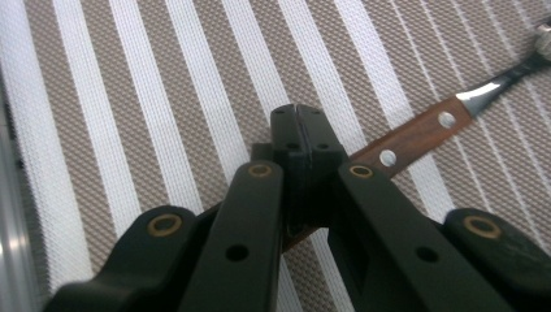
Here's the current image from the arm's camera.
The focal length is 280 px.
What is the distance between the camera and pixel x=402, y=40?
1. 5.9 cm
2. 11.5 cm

2

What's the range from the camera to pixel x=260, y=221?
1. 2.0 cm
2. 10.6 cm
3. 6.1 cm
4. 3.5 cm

3

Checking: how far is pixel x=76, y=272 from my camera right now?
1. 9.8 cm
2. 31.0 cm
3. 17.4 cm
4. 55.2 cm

1

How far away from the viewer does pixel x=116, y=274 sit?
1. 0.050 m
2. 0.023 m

1

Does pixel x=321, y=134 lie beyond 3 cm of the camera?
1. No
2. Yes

2

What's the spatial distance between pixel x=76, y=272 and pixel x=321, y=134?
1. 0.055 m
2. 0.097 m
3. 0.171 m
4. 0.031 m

2

